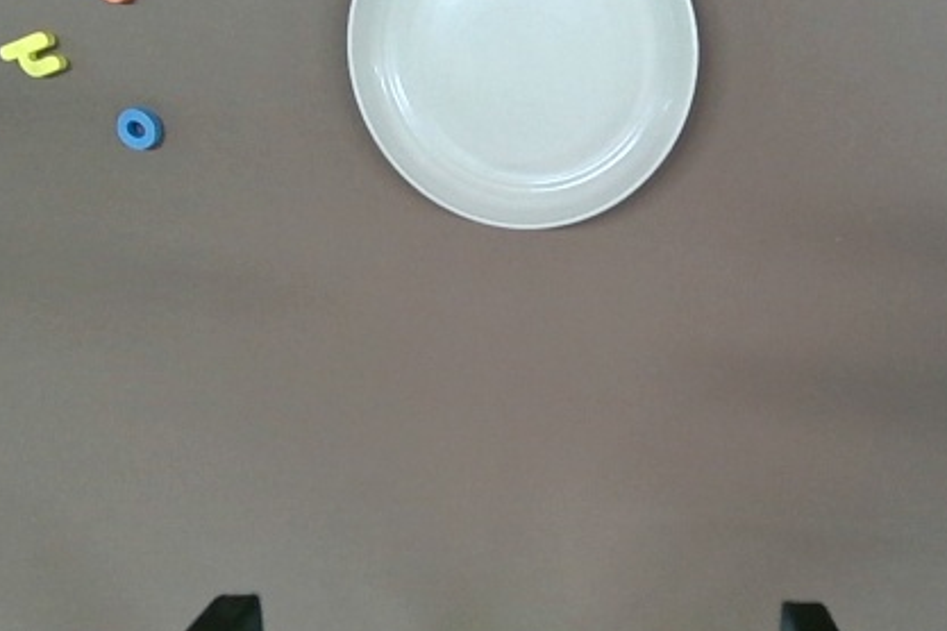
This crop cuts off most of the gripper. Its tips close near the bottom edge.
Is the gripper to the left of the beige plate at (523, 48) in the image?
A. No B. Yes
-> A.
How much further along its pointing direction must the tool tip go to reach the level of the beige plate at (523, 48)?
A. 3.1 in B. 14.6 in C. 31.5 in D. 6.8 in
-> B.
